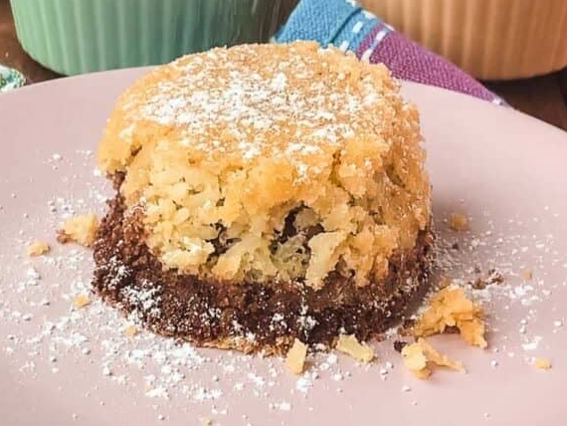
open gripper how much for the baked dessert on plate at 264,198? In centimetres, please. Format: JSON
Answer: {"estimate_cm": 8.1}
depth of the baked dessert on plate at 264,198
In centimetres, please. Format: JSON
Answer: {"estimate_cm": 58.8}
